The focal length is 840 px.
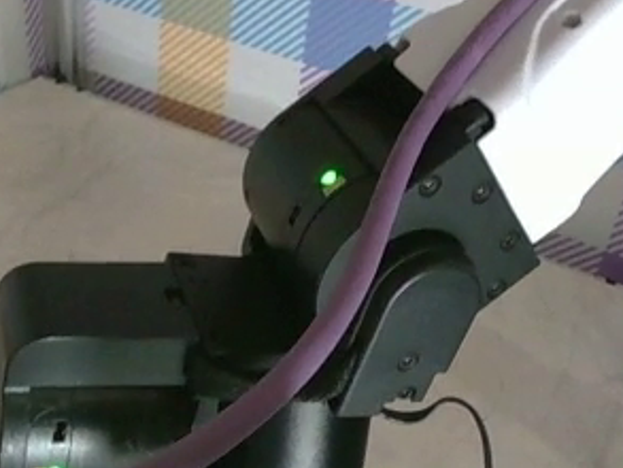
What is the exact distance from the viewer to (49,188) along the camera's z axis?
0.75m

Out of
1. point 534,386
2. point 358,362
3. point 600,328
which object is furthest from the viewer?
point 600,328

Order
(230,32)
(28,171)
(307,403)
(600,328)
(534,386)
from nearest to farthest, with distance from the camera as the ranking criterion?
(307,403), (534,386), (600,328), (28,171), (230,32)

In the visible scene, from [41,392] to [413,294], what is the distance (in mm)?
99

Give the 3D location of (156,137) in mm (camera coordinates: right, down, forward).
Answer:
(-155, -97, 860)

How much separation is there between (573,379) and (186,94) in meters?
0.56

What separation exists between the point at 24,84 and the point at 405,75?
762mm

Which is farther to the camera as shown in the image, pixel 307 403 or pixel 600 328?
pixel 600 328

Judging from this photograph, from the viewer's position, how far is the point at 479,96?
0.737 ft

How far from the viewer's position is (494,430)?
557mm

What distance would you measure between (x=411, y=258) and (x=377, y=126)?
0.04 metres

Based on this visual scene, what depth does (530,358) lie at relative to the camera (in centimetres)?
62.9

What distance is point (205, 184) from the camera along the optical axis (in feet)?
2.60

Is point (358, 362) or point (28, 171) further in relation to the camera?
point (28, 171)

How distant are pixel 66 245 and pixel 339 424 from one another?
469 millimetres

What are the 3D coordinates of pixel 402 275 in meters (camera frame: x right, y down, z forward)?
(0.024, 0.011, 0.214)

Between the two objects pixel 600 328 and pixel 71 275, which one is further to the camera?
pixel 600 328

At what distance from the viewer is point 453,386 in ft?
1.94

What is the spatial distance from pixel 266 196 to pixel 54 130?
0.64 m

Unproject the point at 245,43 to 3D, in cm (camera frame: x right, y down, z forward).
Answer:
(-6.8, -20.2, 90.2)

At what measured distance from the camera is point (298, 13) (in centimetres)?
85.9

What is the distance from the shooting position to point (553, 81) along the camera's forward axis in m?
0.22

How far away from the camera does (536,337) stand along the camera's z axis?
25.76 inches
